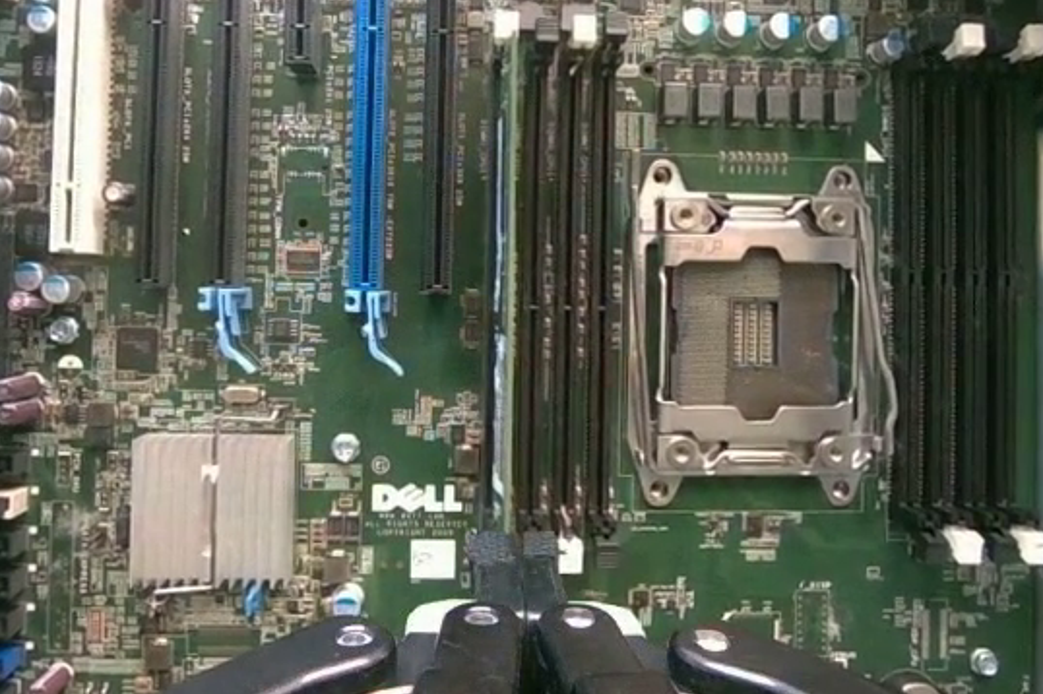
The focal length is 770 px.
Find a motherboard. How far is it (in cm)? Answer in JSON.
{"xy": [561, 181], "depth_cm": 22.8}
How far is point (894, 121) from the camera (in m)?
0.236
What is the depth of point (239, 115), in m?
0.222
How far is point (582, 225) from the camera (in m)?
0.228
